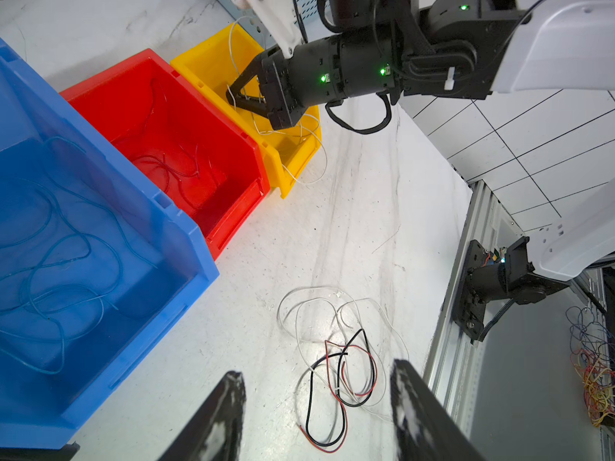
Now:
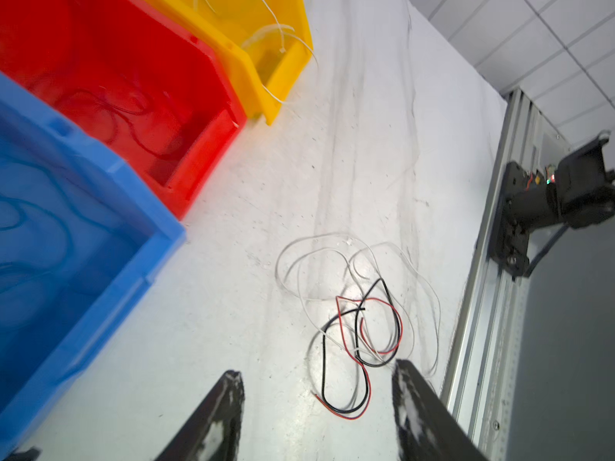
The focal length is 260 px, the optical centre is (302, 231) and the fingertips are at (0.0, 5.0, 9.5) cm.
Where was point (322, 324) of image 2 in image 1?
[311, 363]
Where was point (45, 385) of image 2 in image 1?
[103, 388]
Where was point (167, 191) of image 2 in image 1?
[209, 241]
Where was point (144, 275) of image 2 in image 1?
[185, 307]
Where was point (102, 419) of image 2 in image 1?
[124, 427]
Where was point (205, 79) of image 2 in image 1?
[245, 161]
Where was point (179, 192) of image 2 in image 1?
[215, 242]
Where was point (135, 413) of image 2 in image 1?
[151, 425]
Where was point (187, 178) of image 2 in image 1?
[222, 231]
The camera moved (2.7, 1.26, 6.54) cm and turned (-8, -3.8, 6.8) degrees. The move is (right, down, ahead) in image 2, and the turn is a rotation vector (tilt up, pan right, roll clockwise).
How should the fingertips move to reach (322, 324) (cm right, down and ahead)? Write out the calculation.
Same point in image 1: (311, 363)
Lens distortion: small, but non-square pixels can throw off triangulation
Depth by eye: about 27.5 cm
Right of the camera: about 2.1 cm
Down from the camera: about 9.2 cm
Offset = (right, down, depth) - fingertips = (2.1, 9.2, 27.5) - (0.0, 5.0, 9.5) = (2.1, 4.2, 18.0) cm
Is that point where the fingertips would close? no
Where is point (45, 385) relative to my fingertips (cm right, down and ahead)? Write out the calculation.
Same point in image 1: (103, 388)
Lens distortion: small
Without the rotation = (103, 388) rotated by (8, 3.8, -6.8) degrees = (157, 355)
Disparity in x = 157 - 45 = 112 px
Pixels from centre = 157 - 302 = -145 px
Depth = (focal length * move right - pixels from centre * move ahead) / disparity = (260 * 2.7 - (-145) * 6.54) / 112 = (702 - (-948.3)) / 112 = 1650.3 / 112 = 14.7 cm
Right of the camera: about -14.6 cm
Down from the camera: about 8.1 cm
Offset = (right, down, depth) - fingertips = (-14.6, 8.1, 14.7) - (0.0, 5.0, 9.5) = (-14.6, 3.1, 5.2) cm
Is that point where the fingertips would close? no
